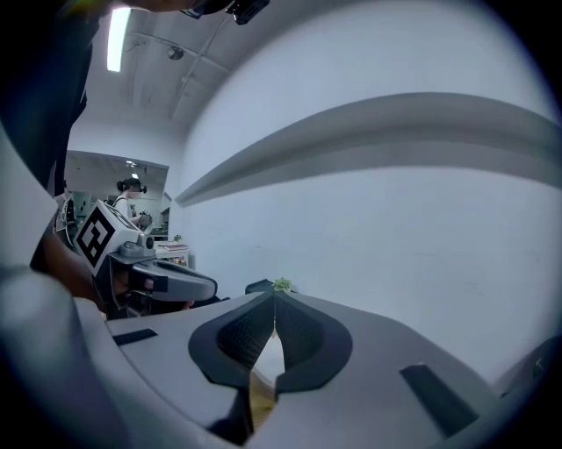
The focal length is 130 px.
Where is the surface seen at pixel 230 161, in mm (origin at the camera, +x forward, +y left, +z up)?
(742, 298, 387)

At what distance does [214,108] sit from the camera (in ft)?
3.578

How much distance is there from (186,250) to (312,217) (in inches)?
59.36

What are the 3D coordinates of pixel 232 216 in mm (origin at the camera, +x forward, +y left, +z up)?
(926, 339, 65)

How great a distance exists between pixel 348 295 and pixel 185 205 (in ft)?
7.649

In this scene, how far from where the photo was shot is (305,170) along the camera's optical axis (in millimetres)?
569

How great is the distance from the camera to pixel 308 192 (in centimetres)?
55.7

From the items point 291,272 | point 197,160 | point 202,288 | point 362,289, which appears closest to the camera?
point 202,288

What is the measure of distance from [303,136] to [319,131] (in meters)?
0.071

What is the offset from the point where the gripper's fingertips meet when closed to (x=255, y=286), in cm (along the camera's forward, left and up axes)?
(49.7, 11.0, -24.2)

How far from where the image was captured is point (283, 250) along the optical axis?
630 mm

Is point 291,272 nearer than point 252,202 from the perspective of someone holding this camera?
Yes

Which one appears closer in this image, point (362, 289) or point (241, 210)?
point (362, 289)

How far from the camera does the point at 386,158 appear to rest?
1.181 ft

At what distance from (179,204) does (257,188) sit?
215.1 cm

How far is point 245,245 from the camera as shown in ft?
2.679

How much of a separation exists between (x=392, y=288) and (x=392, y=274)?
1.90 inches

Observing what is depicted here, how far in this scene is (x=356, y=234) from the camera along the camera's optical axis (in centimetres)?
43.0

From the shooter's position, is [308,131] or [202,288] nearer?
[202,288]

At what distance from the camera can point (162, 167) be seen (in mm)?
1912

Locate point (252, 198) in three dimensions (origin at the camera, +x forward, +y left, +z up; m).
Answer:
(0.790, 0.164, 0.161)

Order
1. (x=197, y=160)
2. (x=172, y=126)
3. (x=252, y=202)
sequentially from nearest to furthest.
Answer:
1. (x=252, y=202)
2. (x=197, y=160)
3. (x=172, y=126)

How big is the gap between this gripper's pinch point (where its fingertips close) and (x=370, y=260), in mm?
429

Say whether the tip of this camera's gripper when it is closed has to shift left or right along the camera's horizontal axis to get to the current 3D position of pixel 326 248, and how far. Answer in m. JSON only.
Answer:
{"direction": "right", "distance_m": 0.188}

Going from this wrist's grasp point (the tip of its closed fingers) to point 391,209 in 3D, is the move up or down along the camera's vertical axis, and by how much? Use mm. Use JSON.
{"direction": "up", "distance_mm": 105}

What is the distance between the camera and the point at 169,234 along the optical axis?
2054mm

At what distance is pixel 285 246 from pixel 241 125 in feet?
2.409
